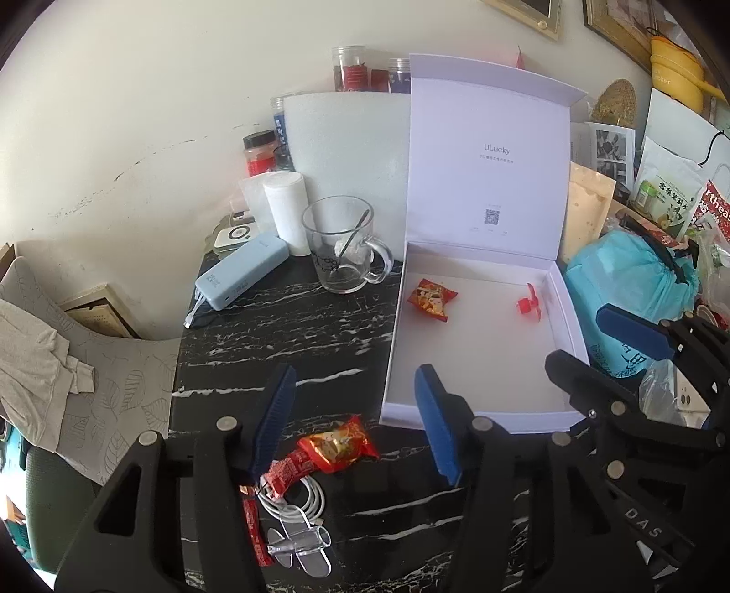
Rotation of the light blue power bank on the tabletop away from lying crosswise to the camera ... 52°
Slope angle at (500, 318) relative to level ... 1°
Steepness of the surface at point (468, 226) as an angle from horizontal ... 68°
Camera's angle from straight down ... 42°
